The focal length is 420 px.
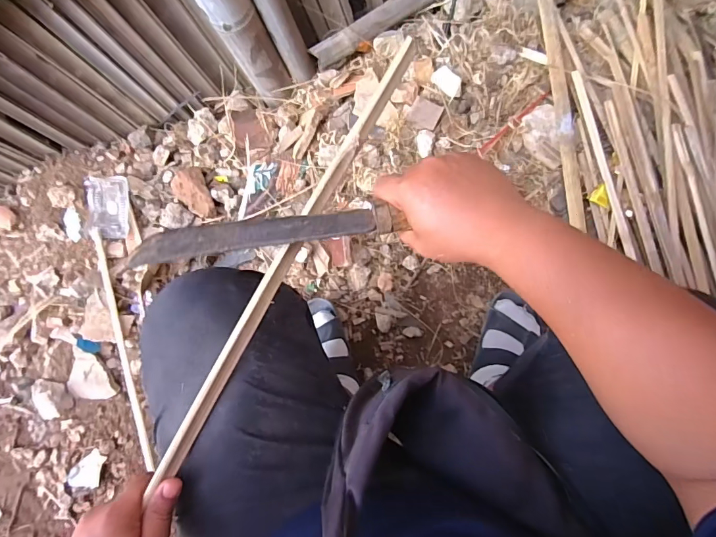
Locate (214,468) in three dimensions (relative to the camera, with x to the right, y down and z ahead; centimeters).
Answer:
(-13.1, 18.4, 38.9)

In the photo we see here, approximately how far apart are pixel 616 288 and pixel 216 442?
35.5 cm

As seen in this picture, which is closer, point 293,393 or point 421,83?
point 293,393

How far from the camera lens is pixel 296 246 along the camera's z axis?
0.39 metres

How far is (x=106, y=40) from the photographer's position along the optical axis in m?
0.70

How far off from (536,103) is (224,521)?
81.8 cm

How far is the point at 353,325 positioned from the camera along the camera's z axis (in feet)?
2.62

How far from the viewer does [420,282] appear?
31.43 inches

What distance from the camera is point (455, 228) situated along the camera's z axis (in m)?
0.32

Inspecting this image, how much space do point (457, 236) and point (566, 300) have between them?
91 mm

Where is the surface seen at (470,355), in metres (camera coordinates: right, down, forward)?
(0.206, 0.159, 0.758)

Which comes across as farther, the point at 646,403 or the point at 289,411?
the point at 289,411

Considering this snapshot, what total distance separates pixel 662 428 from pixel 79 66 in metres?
0.92

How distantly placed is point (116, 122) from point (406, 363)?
0.74 m

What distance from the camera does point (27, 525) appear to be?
2.670ft

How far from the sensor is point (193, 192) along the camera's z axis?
32.14 inches

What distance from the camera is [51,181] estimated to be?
33.03 inches

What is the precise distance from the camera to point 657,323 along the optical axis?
0.26 meters

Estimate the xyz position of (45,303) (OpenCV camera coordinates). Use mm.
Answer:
(-609, 69, 833)

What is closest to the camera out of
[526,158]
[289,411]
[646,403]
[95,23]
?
[646,403]

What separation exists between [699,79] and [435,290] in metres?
0.57

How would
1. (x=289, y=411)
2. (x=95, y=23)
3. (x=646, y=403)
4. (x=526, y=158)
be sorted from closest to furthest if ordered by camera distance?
(x=646, y=403)
(x=289, y=411)
(x=95, y=23)
(x=526, y=158)

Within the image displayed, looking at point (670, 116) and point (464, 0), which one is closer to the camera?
point (670, 116)
